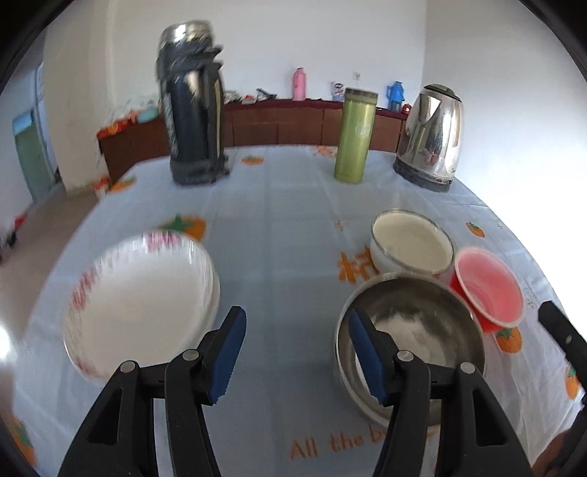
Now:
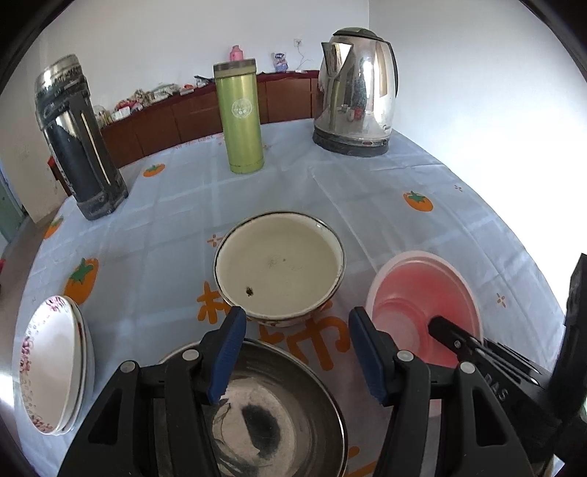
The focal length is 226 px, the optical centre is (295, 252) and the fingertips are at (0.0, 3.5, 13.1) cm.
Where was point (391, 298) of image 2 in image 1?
[467, 282]
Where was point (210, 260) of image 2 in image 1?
[341, 237]
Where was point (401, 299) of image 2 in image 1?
[474, 285]
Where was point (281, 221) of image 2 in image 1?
[407, 219]
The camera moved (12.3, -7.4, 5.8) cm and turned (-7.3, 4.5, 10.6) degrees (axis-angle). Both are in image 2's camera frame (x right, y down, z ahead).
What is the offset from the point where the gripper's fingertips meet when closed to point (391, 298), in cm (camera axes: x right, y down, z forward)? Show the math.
Match in image 1: (467, 282)
Lens distortion: too large to triangulate
Depth ≈ 16.9 cm
Right of the camera ≈ 7.8 cm
Down from the camera ≈ 3.7 cm
Offset = (right, down, depth) - fingertips = (7.8, 3.7, 16.9) - (0.0, 3.5, 13.1) = (7.8, 0.2, 3.8) cm
Between the fingers? no
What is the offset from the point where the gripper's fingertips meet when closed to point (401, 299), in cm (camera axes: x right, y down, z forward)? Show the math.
Match in image 1: (474, 285)
Lens distortion: too large to triangulate
Depth ≈ 17.0 cm
Right of the camera ≈ 8.8 cm
Down from the camera ≈ 3.9 cm
Offset = (right, down, depth) - fingertips = (8.8, 3.9, 17.0) - (0.0, 3.5, 13.1) = (8.8, 0.4, 3.9) cm
Between the fingers? no
